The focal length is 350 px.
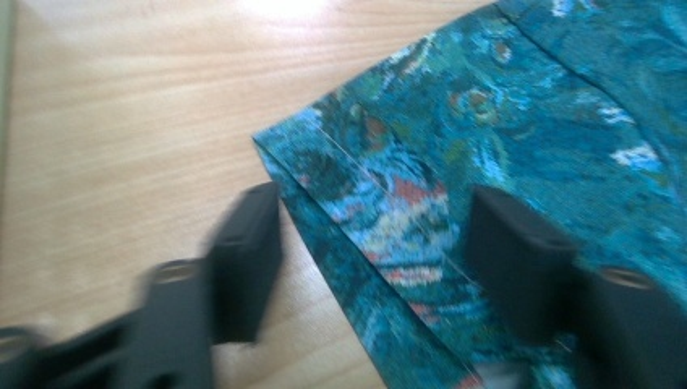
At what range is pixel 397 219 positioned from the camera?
114mm

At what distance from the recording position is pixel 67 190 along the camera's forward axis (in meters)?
0.116

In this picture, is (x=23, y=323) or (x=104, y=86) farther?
(x=104, y=86)

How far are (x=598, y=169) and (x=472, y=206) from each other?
6.5cm

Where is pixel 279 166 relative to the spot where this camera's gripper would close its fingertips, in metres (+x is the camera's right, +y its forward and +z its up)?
(-0.031, 0.008, 0.017)

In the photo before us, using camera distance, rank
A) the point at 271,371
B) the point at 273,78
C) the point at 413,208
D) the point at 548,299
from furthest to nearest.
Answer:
the point at 273,78
the point at 413,208
the point at 271,371
the point at 548,299

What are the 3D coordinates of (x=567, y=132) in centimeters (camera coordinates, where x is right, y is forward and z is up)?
(8.2, 12.7, 2.3)

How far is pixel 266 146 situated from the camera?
125 mm

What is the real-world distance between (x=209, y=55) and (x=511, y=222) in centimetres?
12.9

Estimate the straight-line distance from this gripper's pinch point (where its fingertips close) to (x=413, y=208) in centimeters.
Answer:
1.4

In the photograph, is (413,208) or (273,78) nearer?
(413,208)

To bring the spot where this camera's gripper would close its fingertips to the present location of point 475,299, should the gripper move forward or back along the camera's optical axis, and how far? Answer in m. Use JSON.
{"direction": "back", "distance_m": 0.021}

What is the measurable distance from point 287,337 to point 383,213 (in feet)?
0.155

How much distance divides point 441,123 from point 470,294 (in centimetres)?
6.4

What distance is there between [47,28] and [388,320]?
18.0cm

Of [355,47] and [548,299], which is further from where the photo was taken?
[355,47]

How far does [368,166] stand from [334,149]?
14mm

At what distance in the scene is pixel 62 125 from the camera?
0.127 metres

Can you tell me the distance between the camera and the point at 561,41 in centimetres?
14.5

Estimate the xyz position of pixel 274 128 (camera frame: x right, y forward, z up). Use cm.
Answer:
(-2.5, 12.8, 2.4)

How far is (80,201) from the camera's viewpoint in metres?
0.114

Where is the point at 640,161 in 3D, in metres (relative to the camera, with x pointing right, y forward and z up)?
(0.102, 0.120, 0.011)

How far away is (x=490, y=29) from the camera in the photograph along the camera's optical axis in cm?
15.1

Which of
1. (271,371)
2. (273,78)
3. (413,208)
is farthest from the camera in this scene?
(273,78)

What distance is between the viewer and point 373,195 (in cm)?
11.7

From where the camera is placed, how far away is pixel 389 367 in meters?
0.095

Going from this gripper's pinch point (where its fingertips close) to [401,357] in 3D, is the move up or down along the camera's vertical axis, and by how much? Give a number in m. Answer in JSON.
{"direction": "down", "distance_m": 0.037}
